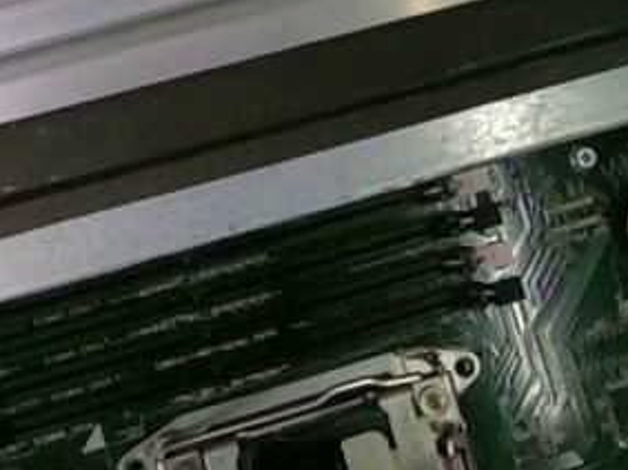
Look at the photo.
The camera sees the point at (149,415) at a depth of 24.4 cm.
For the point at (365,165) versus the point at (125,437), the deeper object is the point at (125,437).
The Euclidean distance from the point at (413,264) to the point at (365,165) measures 15.5 cm.
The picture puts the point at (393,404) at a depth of 24.9 cm.
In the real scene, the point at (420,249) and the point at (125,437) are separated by 9.6 cm, point to point.
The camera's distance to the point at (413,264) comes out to 25.3 cm.
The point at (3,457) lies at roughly 23.7 cm from the camera.
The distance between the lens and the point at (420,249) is 25.3 cm.
